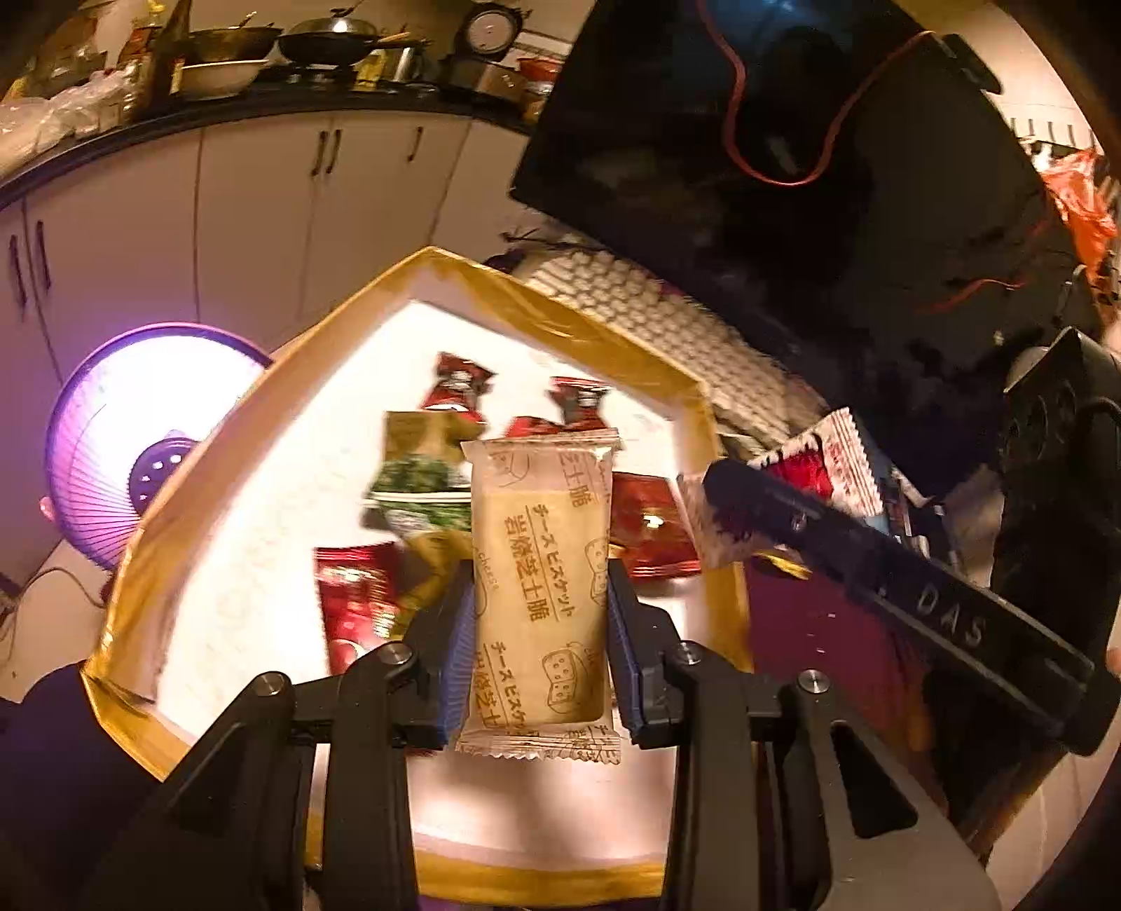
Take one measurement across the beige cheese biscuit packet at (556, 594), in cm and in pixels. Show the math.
Real size ~ 3.4 cm
Edge pixels: (476, 594), (605, 595)
Apparent size = sqrt((605 - 476)**2 + (595 - 594)**2) = 129 px
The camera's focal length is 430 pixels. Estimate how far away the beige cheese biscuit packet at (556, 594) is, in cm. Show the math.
Depth = focal length * real size / apparent size = 430 * 3.4 / 129 = 11.3 cm
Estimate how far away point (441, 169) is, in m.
1.333
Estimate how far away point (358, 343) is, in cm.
23.6
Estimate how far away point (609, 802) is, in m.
0.137
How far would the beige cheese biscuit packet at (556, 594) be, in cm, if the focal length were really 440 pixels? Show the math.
Depth = focal length * real size / apparent size = 440 * 3.4 / 129 = 11.6 cm
